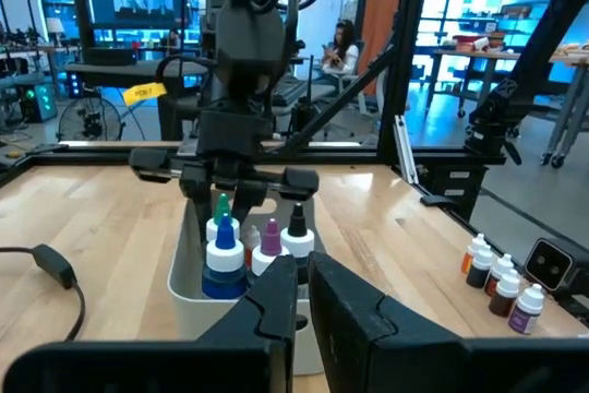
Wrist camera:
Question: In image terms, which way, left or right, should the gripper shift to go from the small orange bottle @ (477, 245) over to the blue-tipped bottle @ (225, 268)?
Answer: Left

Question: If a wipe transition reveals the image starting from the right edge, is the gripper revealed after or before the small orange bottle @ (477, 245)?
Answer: After

